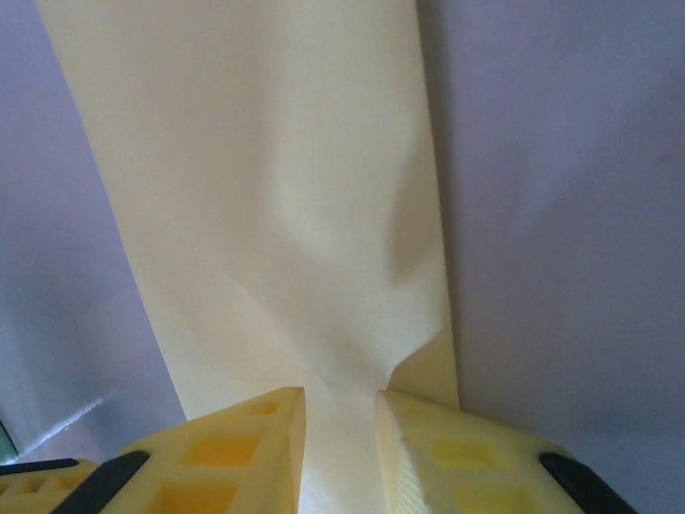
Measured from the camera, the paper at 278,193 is 81 millimeters away.
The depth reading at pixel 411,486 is 63 millimeters.
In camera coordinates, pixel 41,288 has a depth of 177 millimeters.
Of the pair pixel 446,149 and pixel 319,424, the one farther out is pixel 319,424.
